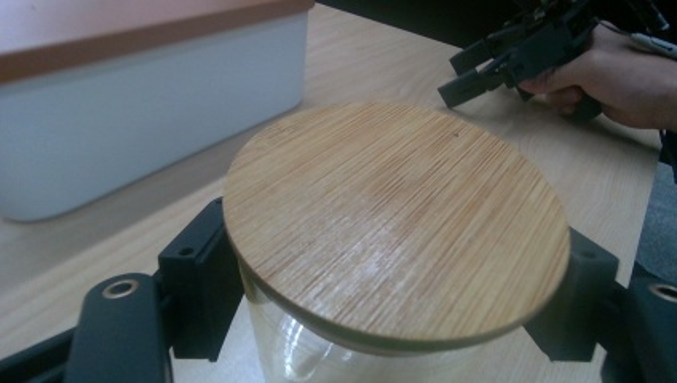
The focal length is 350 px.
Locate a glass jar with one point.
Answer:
(320, 355)

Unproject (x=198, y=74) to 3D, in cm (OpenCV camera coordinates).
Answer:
(-9.2, -7.7, 22.7)

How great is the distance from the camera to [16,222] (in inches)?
8.00

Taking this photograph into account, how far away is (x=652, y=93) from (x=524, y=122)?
0.093 m

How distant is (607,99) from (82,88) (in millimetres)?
372

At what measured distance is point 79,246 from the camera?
0.636ft

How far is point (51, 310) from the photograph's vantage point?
0.544 feet

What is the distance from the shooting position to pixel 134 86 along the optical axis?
199 mm

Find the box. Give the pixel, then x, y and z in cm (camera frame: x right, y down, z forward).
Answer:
[120, 120], at (-12.9, -4.2, 20.3)

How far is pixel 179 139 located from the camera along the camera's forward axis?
0.241m

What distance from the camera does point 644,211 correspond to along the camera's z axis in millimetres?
248

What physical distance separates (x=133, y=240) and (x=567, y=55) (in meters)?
0.353

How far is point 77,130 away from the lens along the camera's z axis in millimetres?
188

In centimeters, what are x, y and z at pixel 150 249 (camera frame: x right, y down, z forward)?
(-10.7, 3.3, 19.6)

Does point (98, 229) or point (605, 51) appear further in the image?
point (605, 51)

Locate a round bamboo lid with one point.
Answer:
[395,216]

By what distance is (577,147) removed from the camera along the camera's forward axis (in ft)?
1.007

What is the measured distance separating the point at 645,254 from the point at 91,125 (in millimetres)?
1528

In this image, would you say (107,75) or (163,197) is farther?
(163,197)

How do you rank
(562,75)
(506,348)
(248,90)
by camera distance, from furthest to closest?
(562,75)
(248,90)
(506,348)
